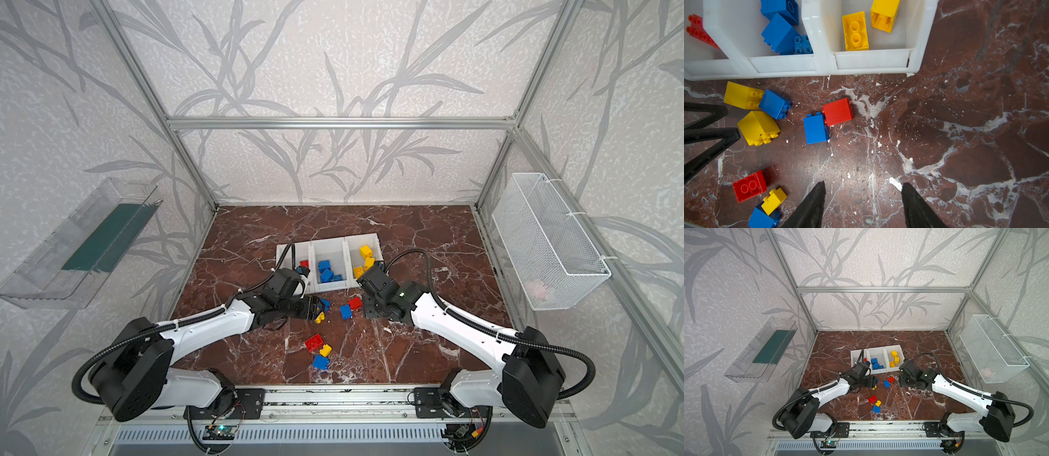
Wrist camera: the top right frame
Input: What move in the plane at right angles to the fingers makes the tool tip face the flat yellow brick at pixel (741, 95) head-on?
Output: About 18.1 cm to the left and 2.4 cm up.
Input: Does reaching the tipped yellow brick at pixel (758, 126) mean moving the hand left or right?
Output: Left, judging by the image.
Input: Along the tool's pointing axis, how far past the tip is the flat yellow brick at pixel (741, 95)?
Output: Around 12.6 cm to go.
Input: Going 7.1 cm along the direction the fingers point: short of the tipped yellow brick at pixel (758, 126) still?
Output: yes
